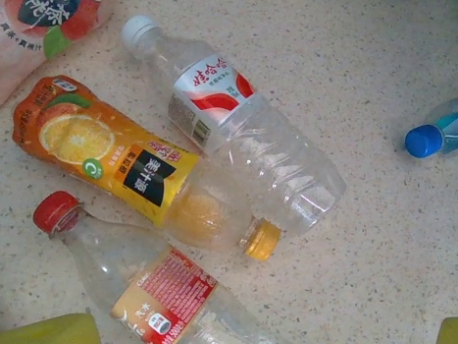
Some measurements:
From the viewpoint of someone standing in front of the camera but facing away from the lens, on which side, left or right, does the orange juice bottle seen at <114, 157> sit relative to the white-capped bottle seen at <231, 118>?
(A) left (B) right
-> A
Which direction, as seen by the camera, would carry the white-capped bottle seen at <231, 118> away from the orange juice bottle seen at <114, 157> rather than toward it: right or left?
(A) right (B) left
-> A
